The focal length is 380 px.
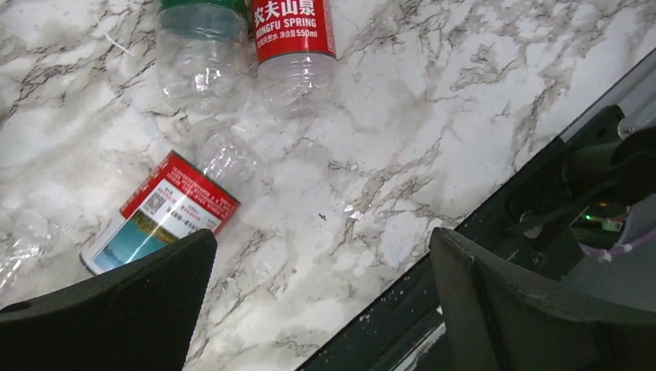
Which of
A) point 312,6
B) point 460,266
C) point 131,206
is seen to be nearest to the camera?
point 460,266

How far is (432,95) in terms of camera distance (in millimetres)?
374

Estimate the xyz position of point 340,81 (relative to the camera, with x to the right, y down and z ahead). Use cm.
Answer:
(1.2, -9.5, 34.8)

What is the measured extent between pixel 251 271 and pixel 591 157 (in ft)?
1.153

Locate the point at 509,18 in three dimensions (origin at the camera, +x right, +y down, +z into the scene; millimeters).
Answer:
(197, -181, 402)

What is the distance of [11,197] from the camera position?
278 millimetres

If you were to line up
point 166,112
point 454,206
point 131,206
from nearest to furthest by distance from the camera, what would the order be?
point 131,206 < point 166,112 < point 454,206

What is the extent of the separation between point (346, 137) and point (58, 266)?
0.817 feet

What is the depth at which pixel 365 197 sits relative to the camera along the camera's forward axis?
0.352 meters

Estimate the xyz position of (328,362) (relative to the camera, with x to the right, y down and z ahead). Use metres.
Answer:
(0.001, 0.159, 0.337)

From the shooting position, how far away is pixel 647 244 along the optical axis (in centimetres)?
44.5

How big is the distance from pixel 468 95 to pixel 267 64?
0.215 m

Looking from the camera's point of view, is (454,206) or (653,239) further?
(653,239)

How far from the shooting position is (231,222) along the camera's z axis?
0.318m

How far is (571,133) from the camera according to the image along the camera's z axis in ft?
1.388

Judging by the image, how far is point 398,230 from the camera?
14.14 inches

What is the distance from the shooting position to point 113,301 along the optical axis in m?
0.084

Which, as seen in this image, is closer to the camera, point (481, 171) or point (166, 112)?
point (166, 112)

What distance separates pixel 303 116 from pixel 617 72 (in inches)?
15.50

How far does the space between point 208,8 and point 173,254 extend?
20.4cm

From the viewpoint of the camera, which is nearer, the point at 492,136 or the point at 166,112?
the point at 166,112

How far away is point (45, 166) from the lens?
0.284 metres

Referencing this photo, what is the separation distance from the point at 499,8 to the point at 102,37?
380mm
